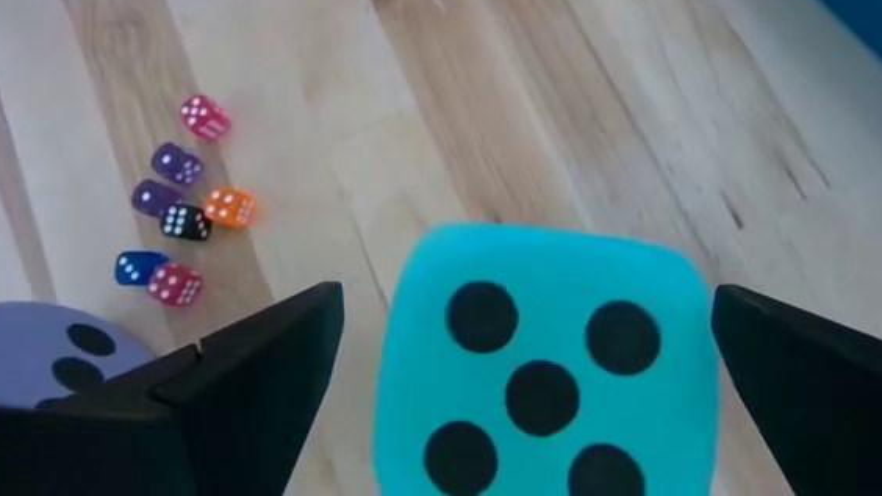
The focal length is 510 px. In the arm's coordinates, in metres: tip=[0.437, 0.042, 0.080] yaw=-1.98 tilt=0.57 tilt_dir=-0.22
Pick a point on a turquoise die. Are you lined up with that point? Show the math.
Turquoise die: at (541, 363)
Where the gripper would land: (532, 304)
Error right in the image ~ 0.002 m
Error up in the image ~ -0.013 m
Image right, in the arm's axes = (cos(yaw), sin(yaw)) = (cos(-1.98), sin(-1.98)) = (-0.398, -0.917)
Image up, in the arm's axes = (-sin(yaw), cos(yaw)) = (0.917, -0.398)
Move = error right * image right + error up * image up = 0.002 * (-0.398, -0.917) + (-0.013) * (0.917, -0.398) = (-0.013, 0.003) m
Target = tip + move = (0.437, 0.042) + (-0.013, 0.003) = (0.424, 0.045) m
Length of the move = sqrt((-0.013)**2 + 0.003**2) = 0.013 m
Lined up (within 0.02 m)? 0.013 < 0.02, so yes
